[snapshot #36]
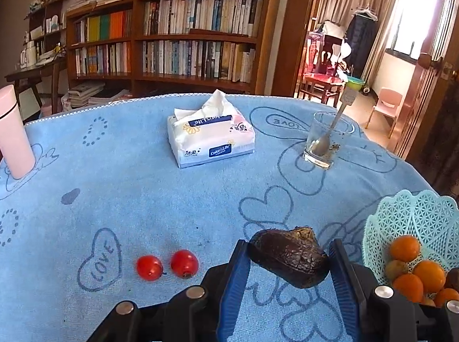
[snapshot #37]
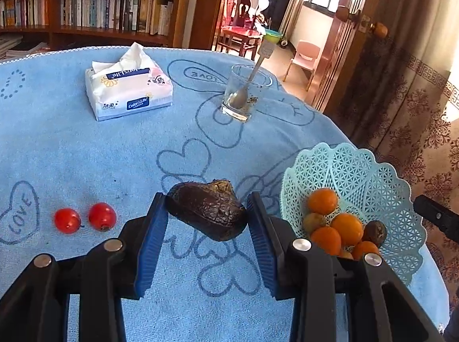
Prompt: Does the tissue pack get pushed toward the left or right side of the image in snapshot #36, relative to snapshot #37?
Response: Right.

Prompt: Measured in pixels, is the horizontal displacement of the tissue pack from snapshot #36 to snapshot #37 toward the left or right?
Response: Left.

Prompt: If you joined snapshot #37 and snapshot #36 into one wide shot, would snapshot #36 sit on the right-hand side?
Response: No.

